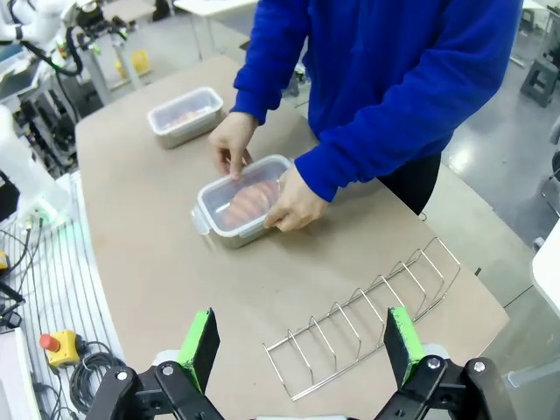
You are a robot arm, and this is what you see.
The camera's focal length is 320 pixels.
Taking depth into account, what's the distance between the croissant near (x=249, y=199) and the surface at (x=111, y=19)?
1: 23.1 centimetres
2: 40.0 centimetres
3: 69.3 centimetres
3
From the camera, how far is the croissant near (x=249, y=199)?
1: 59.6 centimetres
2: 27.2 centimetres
1
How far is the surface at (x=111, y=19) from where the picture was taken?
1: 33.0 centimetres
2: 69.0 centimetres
2
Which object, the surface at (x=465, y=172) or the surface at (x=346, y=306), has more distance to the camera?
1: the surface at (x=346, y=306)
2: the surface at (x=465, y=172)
2
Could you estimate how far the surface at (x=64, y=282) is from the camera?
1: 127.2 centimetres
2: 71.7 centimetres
2
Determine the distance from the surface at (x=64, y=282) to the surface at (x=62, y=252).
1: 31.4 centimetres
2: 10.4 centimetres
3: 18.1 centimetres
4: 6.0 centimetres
2
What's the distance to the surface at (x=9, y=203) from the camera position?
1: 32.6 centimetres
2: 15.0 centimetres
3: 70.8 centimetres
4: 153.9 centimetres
4
